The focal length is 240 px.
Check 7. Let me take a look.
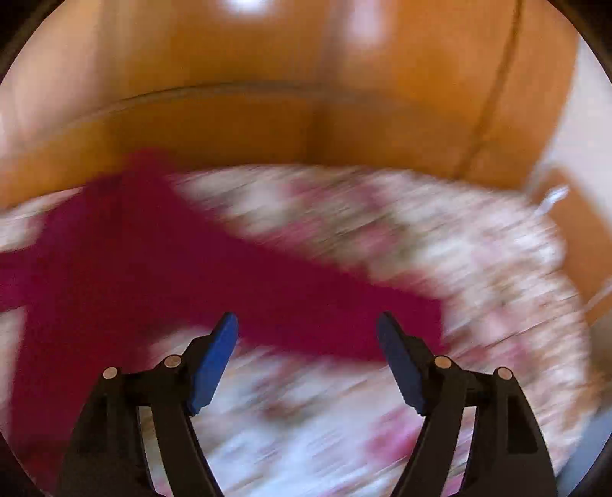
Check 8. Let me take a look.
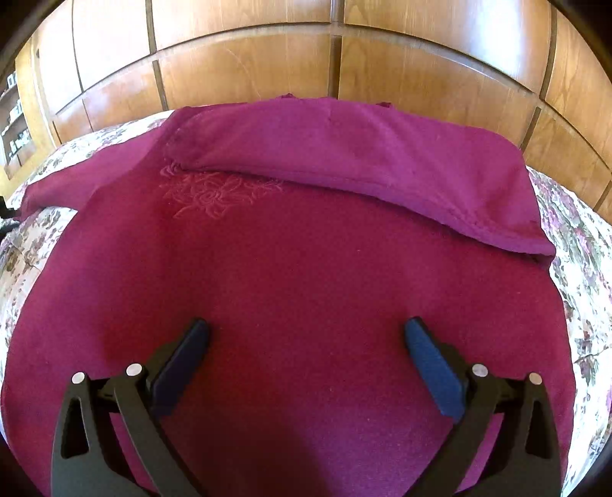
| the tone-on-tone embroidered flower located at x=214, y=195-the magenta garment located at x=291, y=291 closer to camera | magenta garment |
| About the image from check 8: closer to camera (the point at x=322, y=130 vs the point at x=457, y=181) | point at x=457, y=181 |
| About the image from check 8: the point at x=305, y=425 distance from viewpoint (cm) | 7.5 |
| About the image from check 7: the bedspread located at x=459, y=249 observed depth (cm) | 32.1 |
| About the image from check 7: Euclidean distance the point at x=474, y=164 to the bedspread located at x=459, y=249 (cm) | 34.5 |
